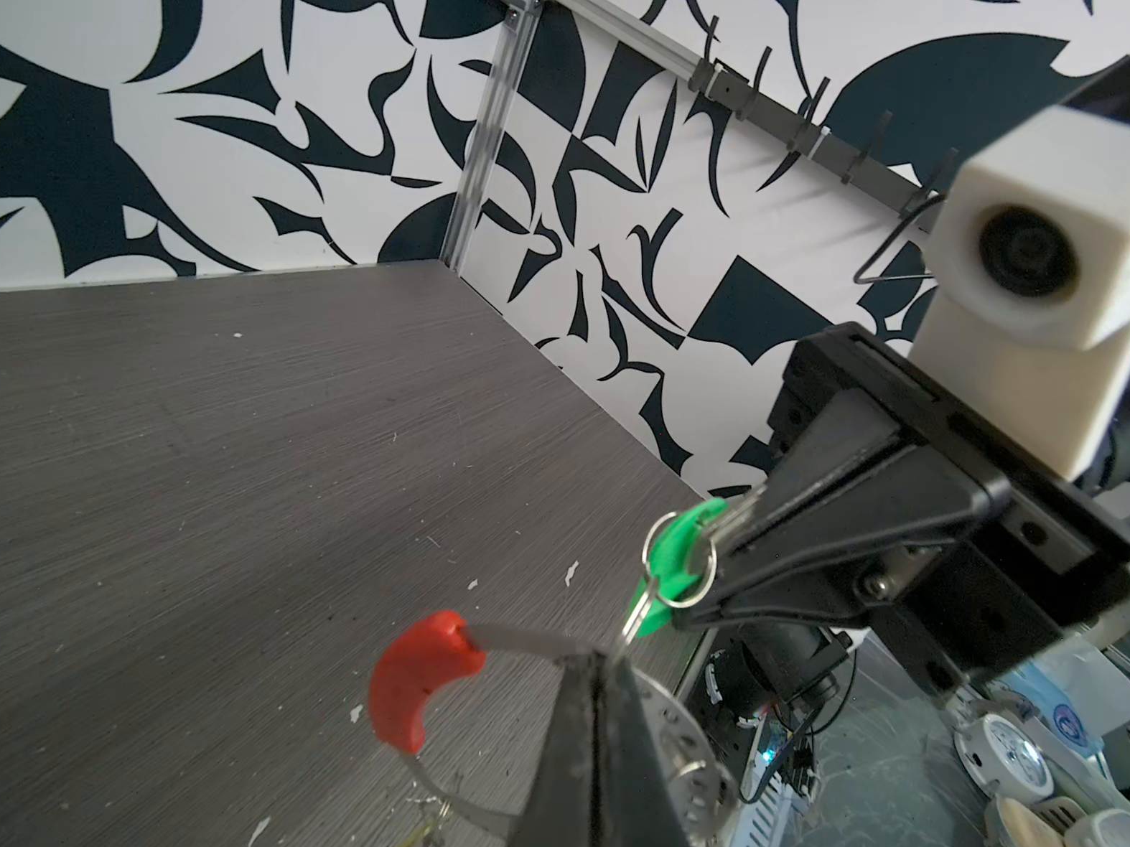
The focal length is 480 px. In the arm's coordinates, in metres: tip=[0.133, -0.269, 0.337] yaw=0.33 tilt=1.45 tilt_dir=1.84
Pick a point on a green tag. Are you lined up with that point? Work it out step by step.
Green tag: pixel (668, 557)
Spot straight below the gripper: below the image
Offset right in the image ≈ 0.021 m
Offset up in the image ≈ 0.034 m
Image right, in the arm's axes = (cos(yaw), sin(yaw)) = (cos(0.33), sin(0.33)) = (0.946, 0.324)
Image up, in the arm's axes = (-sin(yaw), cos(yaw)) = (-0.324, 0.946)
Move = offset right × image right + offset up × image up = 0.021 × (0.946, 0.324) + 0.034 × (-0.324, 0.946) = (0.009, 0.039) m
Target = tip + move = (0.133, -0.269) + (0.009, 0.039) = (0.142, -0.230) m
Distance to move = √(0.009² + 0.039²) = 0.040 m
Lined up (within 0.02 m)? 0.040 ≥ 0.02, so no
